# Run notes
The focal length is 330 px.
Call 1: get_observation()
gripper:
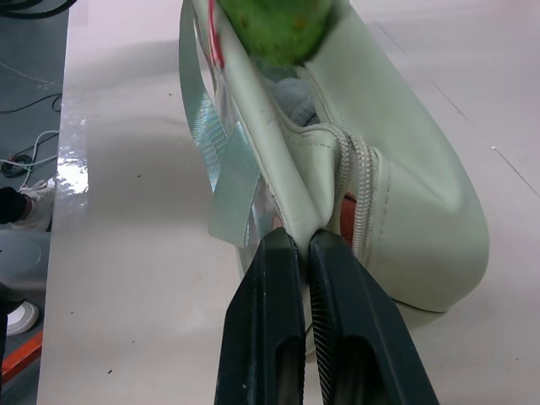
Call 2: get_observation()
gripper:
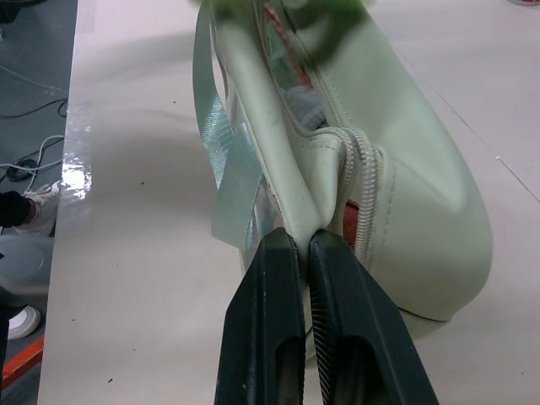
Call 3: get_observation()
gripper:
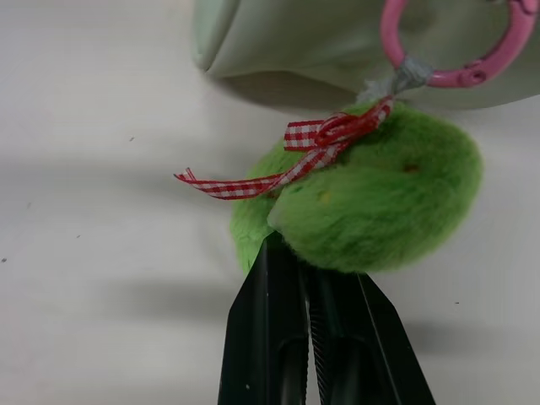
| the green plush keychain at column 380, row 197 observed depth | 6.2 cm |
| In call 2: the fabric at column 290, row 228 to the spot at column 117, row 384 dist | 17.6 cm |
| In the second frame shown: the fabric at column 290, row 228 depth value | 8.7 cm |
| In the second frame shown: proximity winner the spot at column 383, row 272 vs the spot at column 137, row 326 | the spot at column 383, row 272 |
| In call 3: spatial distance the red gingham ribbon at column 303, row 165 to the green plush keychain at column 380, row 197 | 1.8 cm |
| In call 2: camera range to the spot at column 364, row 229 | 10.2 cm |
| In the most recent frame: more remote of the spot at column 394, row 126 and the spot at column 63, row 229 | the spot at column 63, row 229 |
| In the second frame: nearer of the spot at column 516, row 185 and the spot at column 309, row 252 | the spot at column 309, row 252 |
